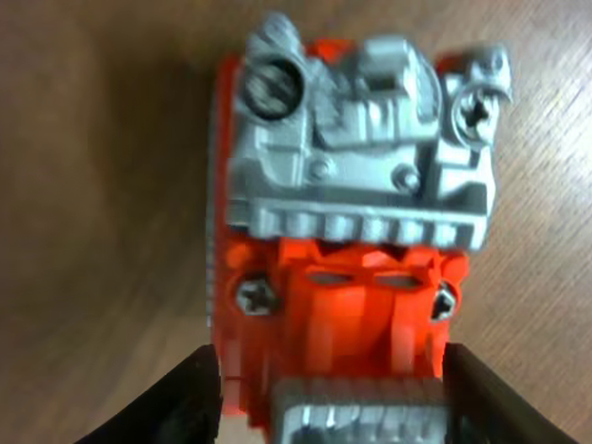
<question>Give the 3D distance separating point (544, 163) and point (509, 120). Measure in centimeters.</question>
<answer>2.2 cm</answer>
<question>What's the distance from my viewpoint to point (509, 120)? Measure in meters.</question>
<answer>0.133 m</answer>
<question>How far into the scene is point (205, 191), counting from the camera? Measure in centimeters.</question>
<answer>13.8 cm</answer>
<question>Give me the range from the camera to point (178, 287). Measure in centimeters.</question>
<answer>14.9 cm</answer>
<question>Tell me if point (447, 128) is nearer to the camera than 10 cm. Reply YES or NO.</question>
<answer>YES</answer>
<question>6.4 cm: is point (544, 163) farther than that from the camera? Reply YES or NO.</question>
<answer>YES</answer>
